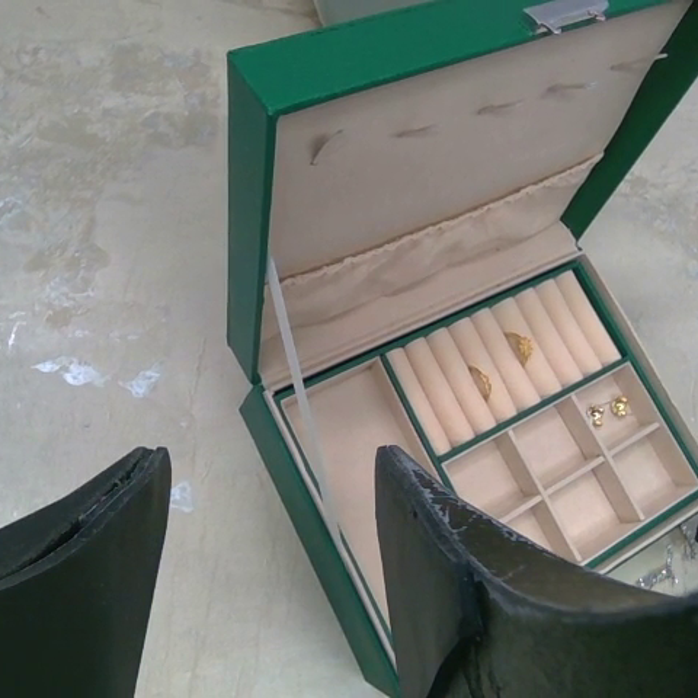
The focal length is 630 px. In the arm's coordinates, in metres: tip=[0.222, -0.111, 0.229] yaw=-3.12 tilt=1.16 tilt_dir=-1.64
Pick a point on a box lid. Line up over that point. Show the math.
Box lid: at (428, 109)
Spot straight below the gripper: (209, 520)
Error right in the image ≈ 0.063 m
Error up in the image ≈ 0.139 m
Image right, in the arm's axes = (cos(yaw), sin(yaw)) = (cos(-3.12), sin(-3.12)) = (-1.000, -0.022)
Image up, in the arm's axes = (-sin(yaw), cos(yaw)) = (0.022, -1.000)
Move = error right × image right + error up × image up = 0.063 × (-1.000, -0.022) + 0.139 × (0.022, -1.000) = (-0.060, -0.140) m
Goal = tip + move = (0.222, -0.111) + (-0.060, -0.140) = (0.162, -0.251) m
Distance to move = √((-0.060)² + (-0.140)²) = 0.152 m
Lined up before moving (within 0.02 m)? 0.152 ≥ 0.02, so no
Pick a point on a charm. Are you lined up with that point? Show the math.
Charm: at (522, 345)
Spot straight below the gripper: (209, 520)
Error right in the image ≈ 0.171 m
Error up in the image ≈ 0.095 m
Image right, in the arm's axes = (cos(yaw), sin(yaw)) = (cos(-3.12), sin(-3.12)) = (-1.000, -0.022)
Image up, in the arm's axes = (-sin(yaw), cos(yaw)) = (0.022, -1.000)
Move = error right × image right + error up × image up = 0.171 × (-1.000, -0.022) + 0.095 × (0.022, -1.000) = (-0.169, -0.099) m
Goal = tip + move = (0.222, -0.111) + (-0.169, -0.099) = (0.053, -0.210) m
Distance to move = √((-0.169)² + (-0.099)²) = 0.196 m
Lined up (within 0.02 m)? 0.196 ≥ 0.02, so no
